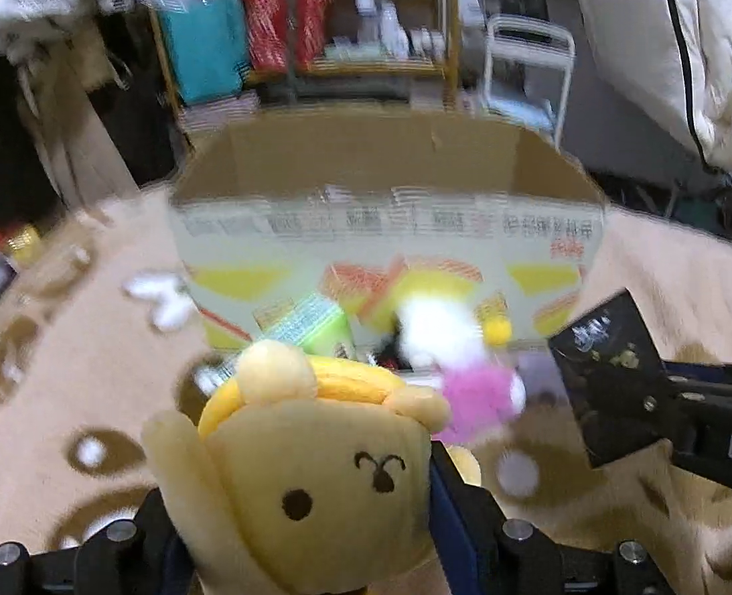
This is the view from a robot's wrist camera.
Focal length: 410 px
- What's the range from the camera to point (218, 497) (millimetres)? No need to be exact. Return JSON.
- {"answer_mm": 73}
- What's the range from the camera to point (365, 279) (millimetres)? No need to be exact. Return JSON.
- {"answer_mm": 226}
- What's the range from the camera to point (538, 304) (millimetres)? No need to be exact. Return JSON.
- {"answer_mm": 246}
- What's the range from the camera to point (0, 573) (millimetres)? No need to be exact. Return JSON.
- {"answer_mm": 39}
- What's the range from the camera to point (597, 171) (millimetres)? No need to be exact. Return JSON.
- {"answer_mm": 1280}
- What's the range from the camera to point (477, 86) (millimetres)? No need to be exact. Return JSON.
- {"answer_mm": 915}
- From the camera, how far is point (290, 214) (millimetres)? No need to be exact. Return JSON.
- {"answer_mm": 193}
